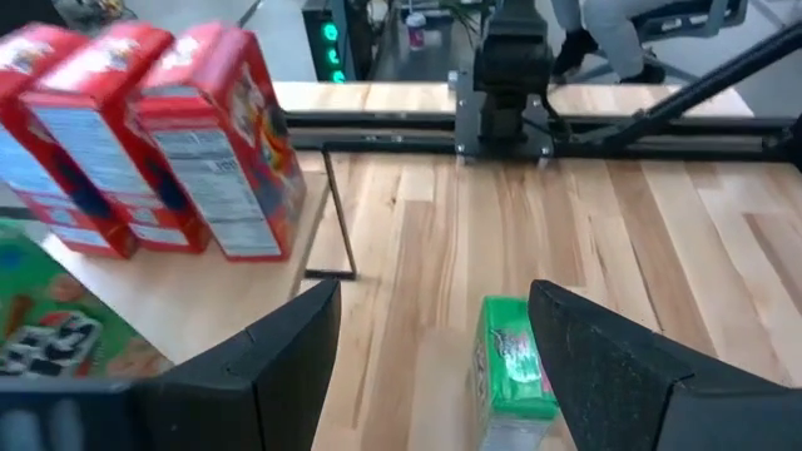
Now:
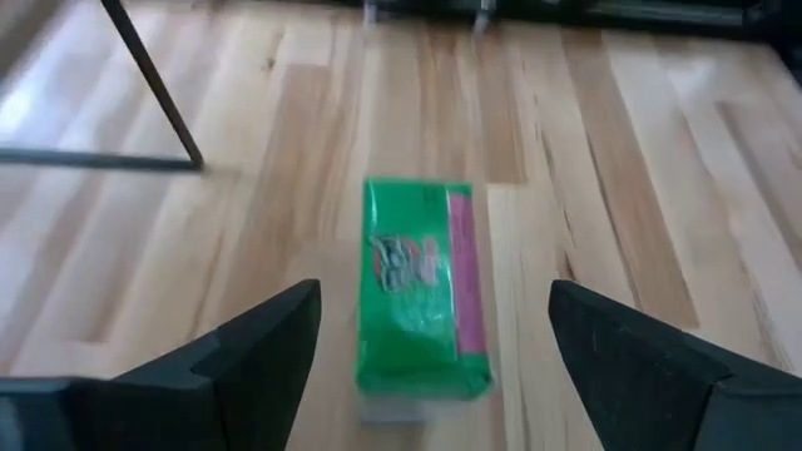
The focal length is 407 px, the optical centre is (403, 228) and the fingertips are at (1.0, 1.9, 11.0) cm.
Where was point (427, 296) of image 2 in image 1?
[526, 363]
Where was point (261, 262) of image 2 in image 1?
[400, 343]
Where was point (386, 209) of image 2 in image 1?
[497, 315]
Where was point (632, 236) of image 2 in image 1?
[672, 324]
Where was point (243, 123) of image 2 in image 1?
[379, 245]
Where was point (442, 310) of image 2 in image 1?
[535, 373]
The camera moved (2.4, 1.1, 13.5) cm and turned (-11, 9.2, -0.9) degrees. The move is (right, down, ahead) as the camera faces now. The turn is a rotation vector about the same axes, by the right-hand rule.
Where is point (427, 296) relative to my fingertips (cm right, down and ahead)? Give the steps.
Same point in image 1: (526, 363)
Lens distortion: small, but the parallax is too slight for a reliable depth
Estimated depth ~ 12.5 cm
Right of the camera = (x - centre x) * depth / focal length = (427 - 403) * 12.5 / 407 = 0.7 cm
Down from the camera = (y - centre y) * depth / focal length = (296 - 228) * 12.5 / 407 = 2.1 cm
From the fingertips = (right, down, depth) - fingertips = (0.7, 2.1, 12.5) - (1.0, 1.9, 11.0) = (-0.3, 0.2, 1.5) cm
Between the fingers? maybe
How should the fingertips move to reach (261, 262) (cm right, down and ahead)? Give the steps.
Same point in image 1: (400, 343)
Lens distortion: small
Corrected for the turn = (400, 343) rotated by (11, -9.2, 0.9) degrees = (334, 262)
Shift in x = 334 - 261 = 73 px
Pixels from centre = 334 - 403 = -69 px
Depth = (focal length * move right - pixels from centre * move ahead) / shift = (407 * 2.4 - (-69) * 13.5) / 73 = (976.8 - (-931.5)) / 73 = 1908.3 / 73 = 26.1 cm
Right of the camera = (x - centre x) * depth / focal length = (261 - 403) * 26.1 / 407 = -9.1 cm
Down from the camera = (y - centre y) * depth / focal length = (262 - 228) * 26.1 / 407 = 2.2 cm
From the fingertips = (right, down, depth) - fingertips = (-9.1, 2.2, 26.1) - (1.0, 1.9, 11.0) = (-10.1, 0.3, 15.1) cm
Between the fingers? no
